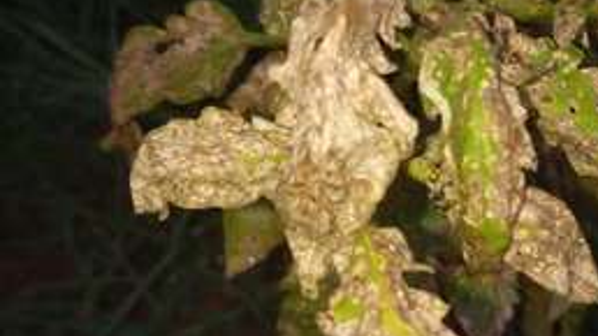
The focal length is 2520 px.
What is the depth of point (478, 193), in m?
0.495
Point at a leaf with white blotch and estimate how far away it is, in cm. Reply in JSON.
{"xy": [339, 123], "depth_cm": 48.7}
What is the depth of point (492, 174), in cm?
49.4
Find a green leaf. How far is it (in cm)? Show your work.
Pixel: (473, 140)
Opposite edges: (457, 19), (490, 267)
Apparent span = sqrt((490 - 457)^2 + (267 - 19)^2) = 250 px
True span: about 4.9 cm
Distance = focal length * true span / apparent span = 2520 * 4.9 / 250 = 49.4 cm
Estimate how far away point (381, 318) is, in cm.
50.3
